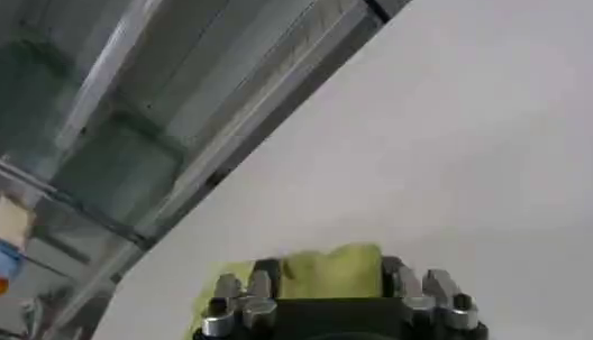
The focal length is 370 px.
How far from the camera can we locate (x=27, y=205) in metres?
1.318

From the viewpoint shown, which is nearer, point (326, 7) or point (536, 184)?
point (536, 184)

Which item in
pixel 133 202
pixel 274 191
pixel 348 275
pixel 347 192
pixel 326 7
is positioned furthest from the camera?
pixel 133 202

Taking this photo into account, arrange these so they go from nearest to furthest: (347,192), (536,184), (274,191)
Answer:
1. (536,184)
2. (347,192)
3. (274,191)

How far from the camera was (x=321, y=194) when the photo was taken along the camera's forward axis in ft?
1.176

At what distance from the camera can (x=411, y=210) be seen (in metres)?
0.250

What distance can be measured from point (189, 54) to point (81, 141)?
1.513ft

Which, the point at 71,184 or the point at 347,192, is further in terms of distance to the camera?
the point at 71,184

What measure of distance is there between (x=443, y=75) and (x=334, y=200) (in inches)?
5.58

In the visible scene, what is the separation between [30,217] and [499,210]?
60.42 inches

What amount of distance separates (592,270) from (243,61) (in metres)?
1.304

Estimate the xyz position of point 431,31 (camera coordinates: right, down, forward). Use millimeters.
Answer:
(134, -136, 366)

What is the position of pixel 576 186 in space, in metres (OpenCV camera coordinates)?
(0.135, 0.008, 0.169)

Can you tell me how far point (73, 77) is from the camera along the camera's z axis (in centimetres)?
141.9

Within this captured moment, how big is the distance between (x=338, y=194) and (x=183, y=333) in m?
0.259

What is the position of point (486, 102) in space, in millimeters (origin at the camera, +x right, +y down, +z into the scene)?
(132, -47, 251)

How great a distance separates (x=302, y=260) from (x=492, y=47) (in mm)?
226

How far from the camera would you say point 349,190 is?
0.326 meters

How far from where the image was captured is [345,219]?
30.6cm

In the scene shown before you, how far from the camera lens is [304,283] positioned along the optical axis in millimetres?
293

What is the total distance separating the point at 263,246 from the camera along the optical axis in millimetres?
397

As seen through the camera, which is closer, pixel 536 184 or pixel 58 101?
pixel 536 184

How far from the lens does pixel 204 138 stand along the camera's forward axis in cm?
138.2
